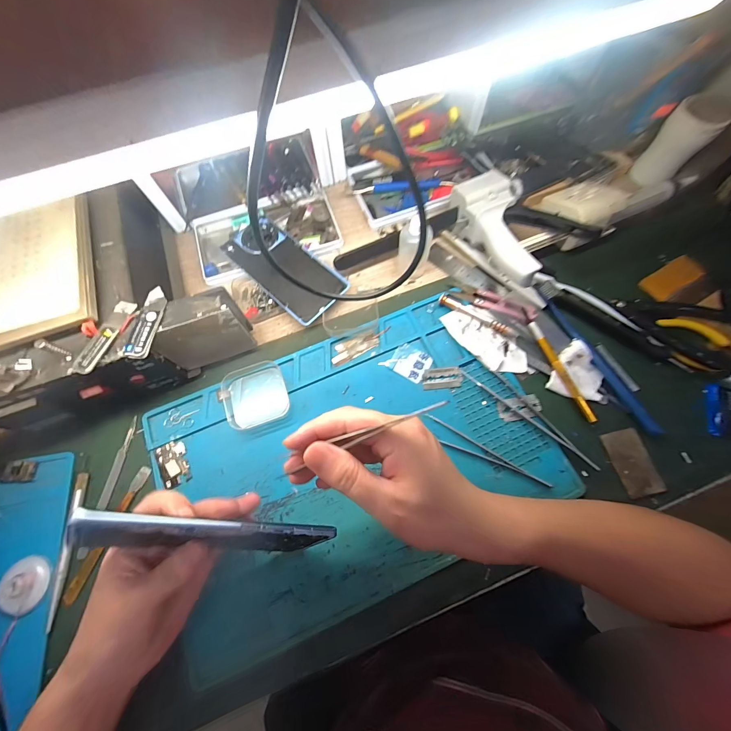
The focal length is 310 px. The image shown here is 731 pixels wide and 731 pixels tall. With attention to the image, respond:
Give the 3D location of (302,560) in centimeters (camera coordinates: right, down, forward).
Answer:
(-5.7, 17.7, 28.6)

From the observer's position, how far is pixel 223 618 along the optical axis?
27.4 centimetres

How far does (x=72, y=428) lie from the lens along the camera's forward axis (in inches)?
12.47

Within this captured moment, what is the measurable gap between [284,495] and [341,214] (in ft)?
1.161

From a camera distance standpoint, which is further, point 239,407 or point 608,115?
point 608,115

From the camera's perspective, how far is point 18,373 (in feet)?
0.847

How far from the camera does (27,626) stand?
27.5 centimetres

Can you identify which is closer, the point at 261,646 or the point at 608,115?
the point at 261,646

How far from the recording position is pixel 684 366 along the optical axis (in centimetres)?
32.4

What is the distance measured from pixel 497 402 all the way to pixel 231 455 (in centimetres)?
27.7

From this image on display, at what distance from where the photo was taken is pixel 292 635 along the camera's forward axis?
0.267 m

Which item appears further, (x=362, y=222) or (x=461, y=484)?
(x=362, y=222)

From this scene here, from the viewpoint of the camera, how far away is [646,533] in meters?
0.223

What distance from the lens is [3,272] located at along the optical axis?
28.1cm

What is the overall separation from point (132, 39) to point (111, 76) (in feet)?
0.056

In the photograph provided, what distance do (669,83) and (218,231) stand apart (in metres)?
0.550

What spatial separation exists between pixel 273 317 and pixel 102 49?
26.4 centimetres

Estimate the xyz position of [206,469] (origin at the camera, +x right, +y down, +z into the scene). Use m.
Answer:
(-0.159, 0.104, 0.316)

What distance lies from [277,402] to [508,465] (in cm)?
23.8

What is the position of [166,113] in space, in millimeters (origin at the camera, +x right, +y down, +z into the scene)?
(-89, -112, 140)

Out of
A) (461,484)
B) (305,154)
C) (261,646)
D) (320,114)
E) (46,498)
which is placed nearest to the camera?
(461,484)

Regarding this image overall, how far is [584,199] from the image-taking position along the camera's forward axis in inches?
13.96

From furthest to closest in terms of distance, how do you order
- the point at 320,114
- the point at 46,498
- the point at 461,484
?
the point at 320,114 > the point at 46,498 > the point at 461,484
